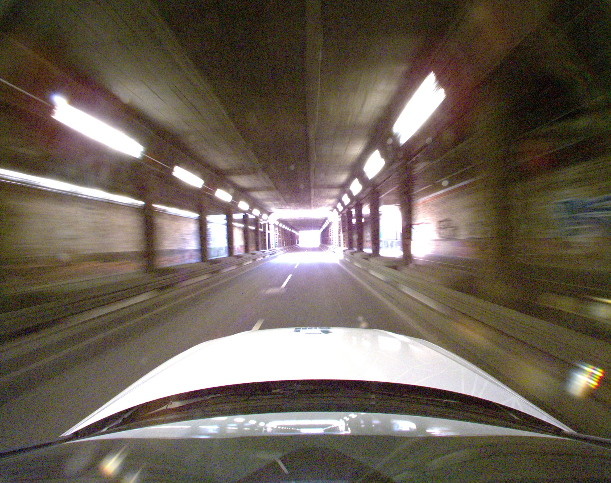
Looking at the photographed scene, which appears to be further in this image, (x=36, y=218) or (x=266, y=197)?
(x=266, y=197)

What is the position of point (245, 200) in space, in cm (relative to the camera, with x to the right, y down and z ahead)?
(-452, -273, 1594)

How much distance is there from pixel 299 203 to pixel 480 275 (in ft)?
47.0

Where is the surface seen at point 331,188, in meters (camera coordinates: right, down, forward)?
(1.37, -3.18, 14.32)

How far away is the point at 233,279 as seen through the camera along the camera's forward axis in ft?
33.9

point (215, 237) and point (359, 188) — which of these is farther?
point (215, 237)

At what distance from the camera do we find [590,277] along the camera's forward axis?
245 inches

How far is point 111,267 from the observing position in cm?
1237

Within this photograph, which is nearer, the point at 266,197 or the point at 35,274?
the point at 35,274

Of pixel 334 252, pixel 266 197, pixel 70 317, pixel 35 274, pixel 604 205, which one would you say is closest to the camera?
pixel 70 317

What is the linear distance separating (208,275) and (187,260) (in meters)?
12.2

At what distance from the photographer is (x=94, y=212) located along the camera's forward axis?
1163 centimetres

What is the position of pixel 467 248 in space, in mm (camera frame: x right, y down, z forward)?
(9008, 472, 13069)

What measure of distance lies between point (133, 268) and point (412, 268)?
15.6m

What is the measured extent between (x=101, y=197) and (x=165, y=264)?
6.58m

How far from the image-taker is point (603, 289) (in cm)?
502

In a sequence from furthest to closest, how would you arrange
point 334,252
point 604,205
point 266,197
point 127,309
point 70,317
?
point 334,252
point 266,197
point 604,205
point 127,309
point 70,317

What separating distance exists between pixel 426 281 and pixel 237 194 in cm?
1231

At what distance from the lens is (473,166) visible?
3641 mm

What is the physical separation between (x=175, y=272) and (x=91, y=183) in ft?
24.9

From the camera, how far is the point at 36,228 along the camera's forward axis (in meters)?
9.20

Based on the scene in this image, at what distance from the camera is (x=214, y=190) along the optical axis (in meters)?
11.5

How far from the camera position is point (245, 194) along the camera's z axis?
1495 centimetres
